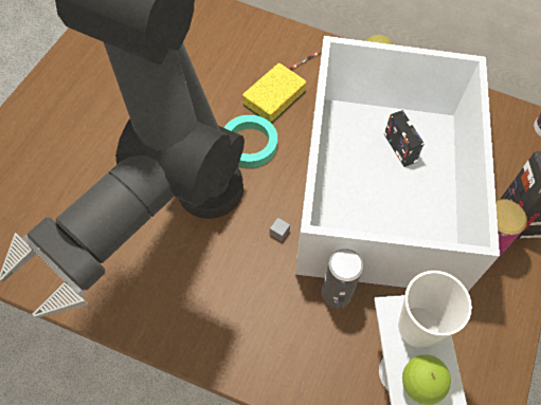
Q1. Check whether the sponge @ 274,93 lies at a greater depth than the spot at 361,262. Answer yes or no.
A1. Yes.

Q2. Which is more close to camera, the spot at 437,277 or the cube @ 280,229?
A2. The spot at 437,277.

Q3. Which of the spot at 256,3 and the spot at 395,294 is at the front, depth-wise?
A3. The spot at 395,294.

